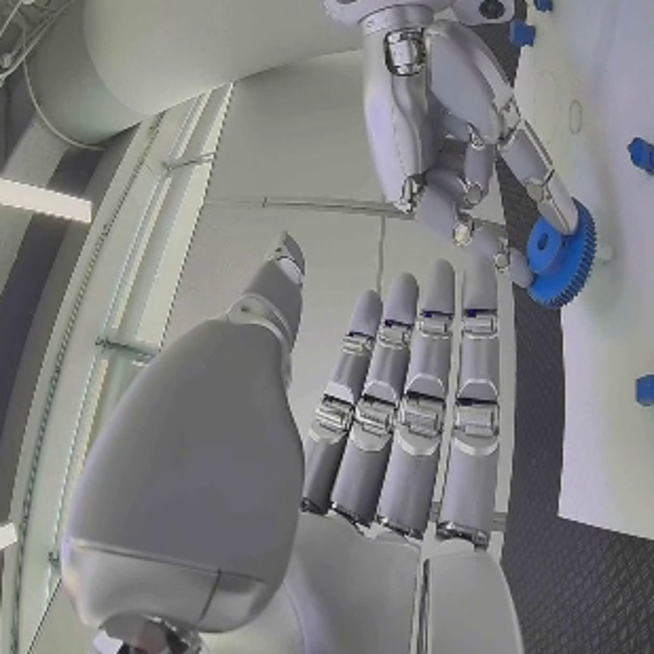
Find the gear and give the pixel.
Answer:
[559, 250]

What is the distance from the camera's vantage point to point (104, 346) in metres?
1.462

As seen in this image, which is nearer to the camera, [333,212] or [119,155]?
[333,212]

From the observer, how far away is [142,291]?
5.110 feet

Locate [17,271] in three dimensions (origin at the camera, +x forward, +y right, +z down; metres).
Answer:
(1.096, -1.902, -0.326)

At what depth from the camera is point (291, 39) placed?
115.2 centimetres

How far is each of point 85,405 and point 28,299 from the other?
2.244 ft

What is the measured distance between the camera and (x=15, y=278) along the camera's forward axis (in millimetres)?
1083

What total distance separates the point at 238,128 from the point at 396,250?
1030mm

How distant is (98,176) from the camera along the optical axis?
1.492 meters

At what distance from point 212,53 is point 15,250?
159.7cm

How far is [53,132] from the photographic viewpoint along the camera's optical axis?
1.256 meters

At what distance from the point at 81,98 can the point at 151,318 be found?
4.145 feet

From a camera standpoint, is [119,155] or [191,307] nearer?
[191,307]

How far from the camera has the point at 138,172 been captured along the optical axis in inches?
64.29

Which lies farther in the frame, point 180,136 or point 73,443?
point 180,136

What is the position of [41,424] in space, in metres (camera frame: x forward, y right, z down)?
(1.051, -1.604, 0.436)

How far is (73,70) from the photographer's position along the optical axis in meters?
0.983
